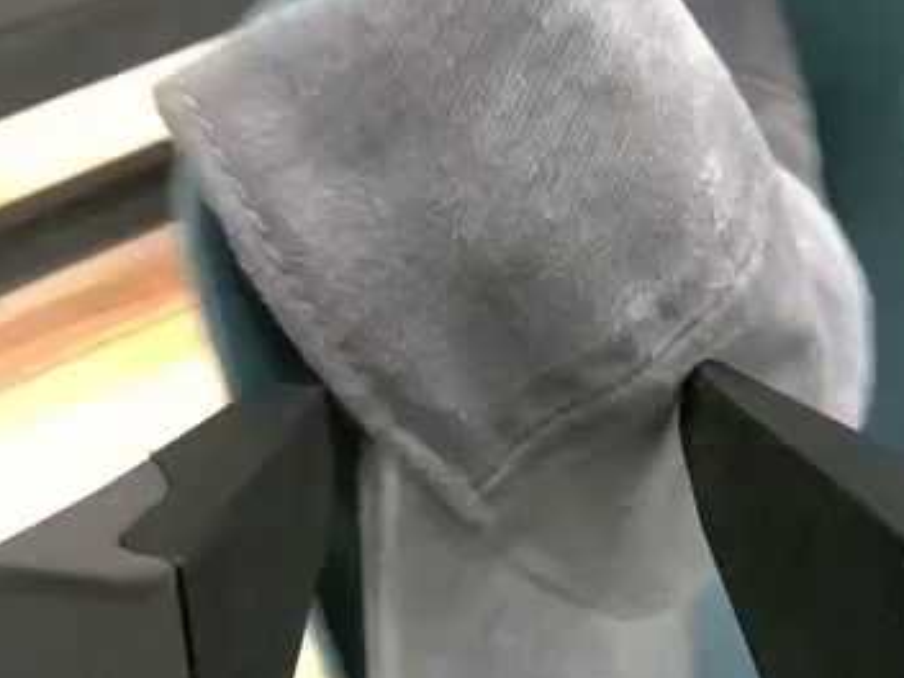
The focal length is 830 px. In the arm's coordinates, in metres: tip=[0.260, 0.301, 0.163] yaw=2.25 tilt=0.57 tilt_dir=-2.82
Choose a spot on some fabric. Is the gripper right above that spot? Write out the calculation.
Fabric: at (525, 227)
Going straight down, the gripper lands at: (529, 401)
Error right in the image ≈ -0.003 m
Error up in the image ≈ 0.022 m
Image right, in the arm's axes = (cos(yaw), sin(yaw)) = (cos(2.25), sin(2.25)) = (-0.628, 0.778)
Image up, in the arm's axes = (-sin(yaw), cos(yaw)) = (-0.778, -0.628)
Move = error right * image right + error up * image up = -0.003 * (-0.628, 0.778) + 0.022 * (-0.778, -0.628) = (-0.015, -0.016) m
New position = tip + move = (0.260, 0.301) + (-0.015, -0.016) = (0.245, 0.285) m
Distance to move = sqrt((-0.015)^2 + (-0.016)^2) = 0.022 m
Lined up (within 0.02 m)? 0.022 >= 0.02, so no
